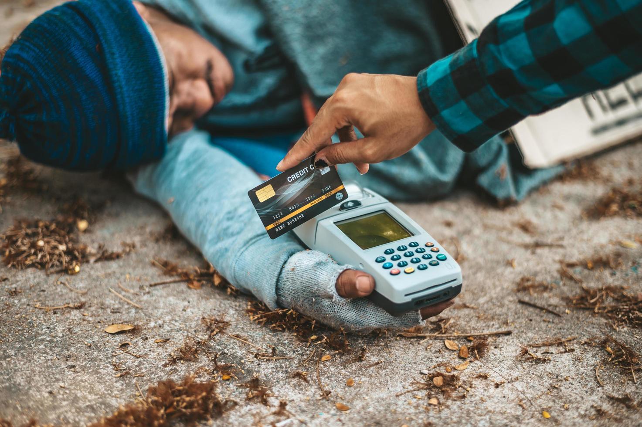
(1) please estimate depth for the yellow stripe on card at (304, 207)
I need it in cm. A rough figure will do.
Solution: 65 centimeters
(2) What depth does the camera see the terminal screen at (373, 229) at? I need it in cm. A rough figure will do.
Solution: 65 centimeters
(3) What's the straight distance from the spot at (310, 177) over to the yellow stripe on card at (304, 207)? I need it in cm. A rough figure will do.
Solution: 3 centimeters
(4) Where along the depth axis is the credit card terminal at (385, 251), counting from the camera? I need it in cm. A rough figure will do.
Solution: 62 centimeters
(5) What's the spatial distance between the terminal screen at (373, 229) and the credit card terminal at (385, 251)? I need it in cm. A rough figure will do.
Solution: 4 centimeters
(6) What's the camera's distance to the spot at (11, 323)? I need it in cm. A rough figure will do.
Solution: 66 centimeters
